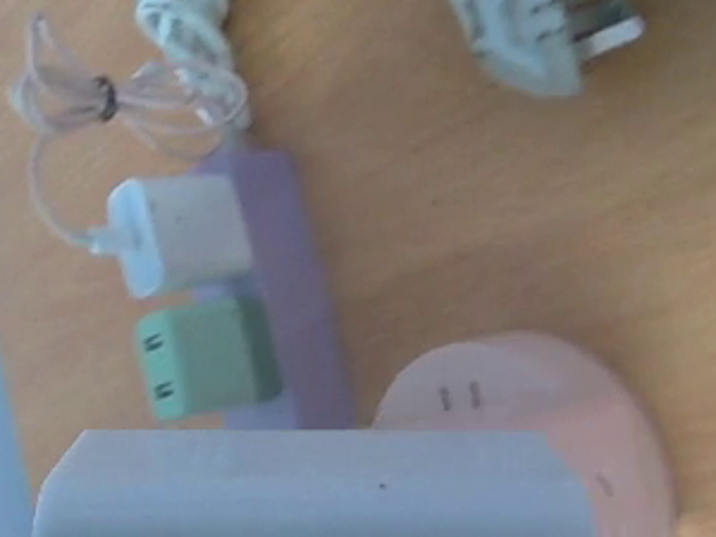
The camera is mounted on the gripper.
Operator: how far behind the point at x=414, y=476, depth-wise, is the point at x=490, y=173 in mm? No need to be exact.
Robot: 230 millimetres
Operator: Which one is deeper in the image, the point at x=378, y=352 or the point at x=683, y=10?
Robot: the point at x=378, y=352
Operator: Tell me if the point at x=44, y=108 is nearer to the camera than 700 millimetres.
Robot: yes
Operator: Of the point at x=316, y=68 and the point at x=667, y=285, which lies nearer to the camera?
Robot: the point at x=667, y=285
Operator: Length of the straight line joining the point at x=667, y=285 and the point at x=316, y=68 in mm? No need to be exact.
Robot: 167 millimetres
